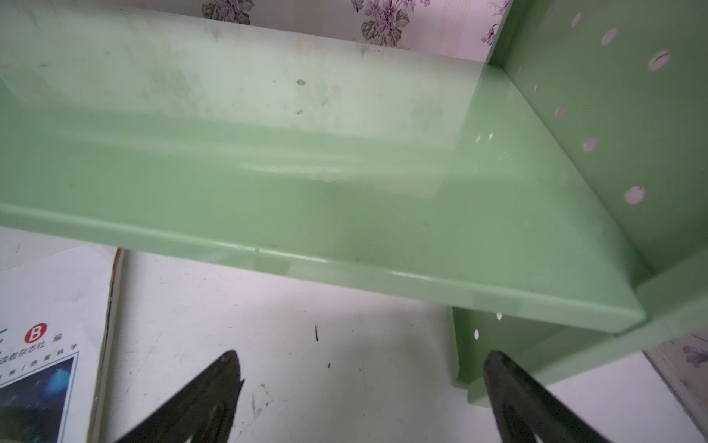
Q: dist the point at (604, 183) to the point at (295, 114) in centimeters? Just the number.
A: 12.2
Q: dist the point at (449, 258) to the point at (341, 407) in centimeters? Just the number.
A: 12.8
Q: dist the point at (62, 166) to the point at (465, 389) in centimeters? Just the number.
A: 21.2
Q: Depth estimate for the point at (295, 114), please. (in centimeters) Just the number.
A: 10.8
